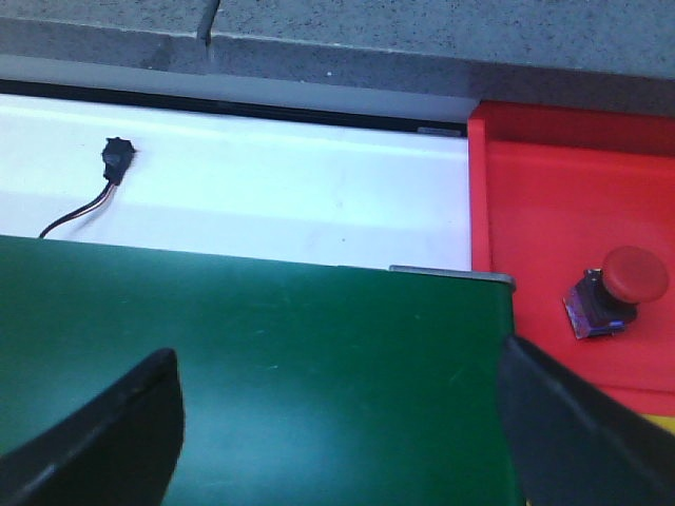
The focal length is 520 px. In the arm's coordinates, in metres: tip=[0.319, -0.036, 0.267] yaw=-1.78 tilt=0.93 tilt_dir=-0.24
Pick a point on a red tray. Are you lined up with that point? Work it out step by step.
Red tray: pixel (573, 185)
Where the gripper would land if lowered straight down: (337, 493)
Error right in the image ≈ 0.202 m
Error up in the image ≈ 0.239 m
Image right, in the arm's axes = (cos(yaw), sin(yaw)) = (cos(-1.78), sin(-1.78)) = (-0.208, -0.978)
Image up, in the arm's axes = (-sin(yaw), cos(yaw)) = (0.978, -0.208)
Move = error right · image right + error up · image up = 0.202 · (-0.208, -0.978) + 0.239 · (0.978, -0.208) = (0.192, -0.247) m
Goal = tip + move = (0.319, -0.036) + (0.192, -0.247) = (0.511, -0.283) m
Length of the move = √(0.192² + (-0.247)²) = 0.313 m
Lined up (within 0.02 m)? 0.313 ≥ 0.02, so no
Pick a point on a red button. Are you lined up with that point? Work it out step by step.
Red button: pixel (634, 273)
Where the gripper would land if lowered straight down: (337, 493)
Error right in the image ≈ 0.180 m
Error up in the image ≈ 0.116 m
Image right, in the arm's axes = (cos(yaw), sin(yaw)) = (cos(-1.78), sin(-1.78)) = (-0.208, -0.978)
Image up, in the arm's axes = (-sin(yaw), cos(yaw)) = (0.978, -0.208)
Move = error right · image right + error up · image up = 0.180 · (-0.208, -0.978) + 0.116 · (0.978, -0.208) = (0.076, -0.200) m
Goal = tip + move = (0.319, -0.036) + (0.076, -0.200) = (0.395, -0.236) m
Length of the move = √(0.076² + (-0.200)²) = 0.214 m
Lined up (within 0.02 m)? 0.214 ≥ 0.02, so no
